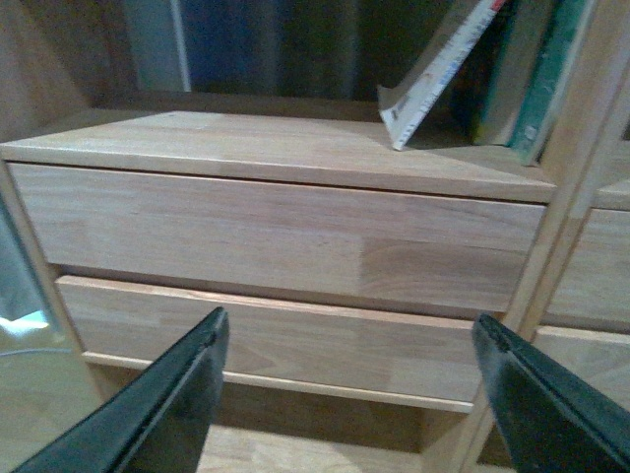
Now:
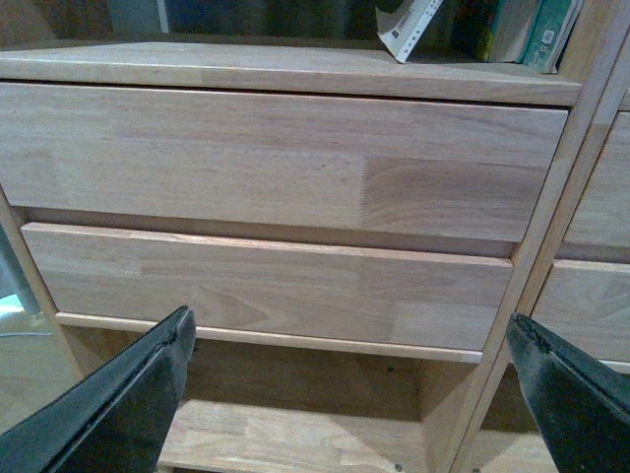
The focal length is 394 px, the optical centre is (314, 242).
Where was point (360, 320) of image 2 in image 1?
[359, 371]
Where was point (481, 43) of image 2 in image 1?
[473, 127]
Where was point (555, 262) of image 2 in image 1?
[538, 330]
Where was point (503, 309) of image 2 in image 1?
hidden
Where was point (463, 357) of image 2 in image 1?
[454, 407]
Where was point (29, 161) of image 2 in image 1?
[65, 228]
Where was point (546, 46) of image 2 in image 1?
[529, 141]
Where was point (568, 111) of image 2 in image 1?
[545, 207]
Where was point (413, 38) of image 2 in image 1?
[409, 131]
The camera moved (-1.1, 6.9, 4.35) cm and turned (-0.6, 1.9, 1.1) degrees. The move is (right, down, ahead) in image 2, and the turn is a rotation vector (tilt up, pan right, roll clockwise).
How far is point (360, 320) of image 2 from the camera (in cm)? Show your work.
Same point in image 1: (359, 371)
Lens distortion: small
Corrected for the turn = (359, 371) rotated by (0.6, -1.9, -1.1) degrees = (348, 365)
Parallax in y = 365 - 320 = 45 px
Pixels from centre = 365 - 242 = 123 px
Depth = (focal length * move down - pixels from centre * move ahead) / parallax = (394 * 6.9 - 123 * 4.35) / 45 = (2718.6 - 535.05) / 45 = 2183.55 / 45 = 48.5 cm
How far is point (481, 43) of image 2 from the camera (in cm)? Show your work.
Same point in image 1: (473, 127)
Lens distortion: small
Corrected for the turn = (473, 127) rotated by (0.6, -1.9, -1.1) degrees = (456, 121)
Parallax in y = 121 - 43 = 78 px
Pixels from centre = 121 - 242 = -121 px
Depth = (focal length * move down - pixels from centre * move ahead) / parallax = (394 * 6.9 - (-121) * 4.35) / 78 = (2718.6 - (-526.35)) / 78 = 3244.95 / 78 = 41.6 cm
